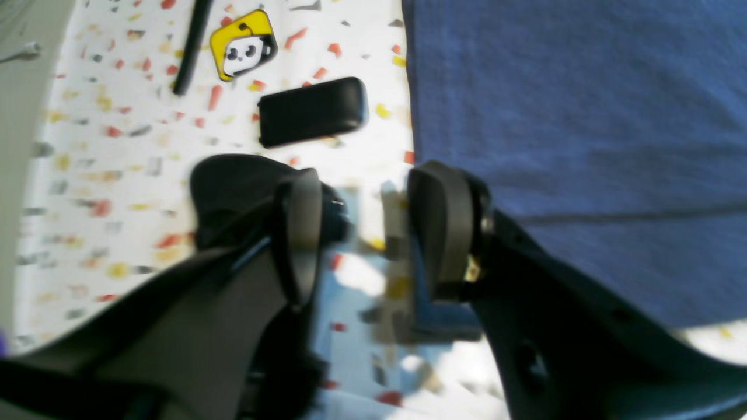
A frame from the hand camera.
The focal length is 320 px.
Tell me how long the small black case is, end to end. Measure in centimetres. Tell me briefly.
About 7.5 centimeters, I think.

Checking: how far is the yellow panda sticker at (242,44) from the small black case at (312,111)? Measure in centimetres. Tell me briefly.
Just about 9.2 centimeters.

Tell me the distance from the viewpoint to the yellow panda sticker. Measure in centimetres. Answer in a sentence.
It's about 23.9 centimeters away.

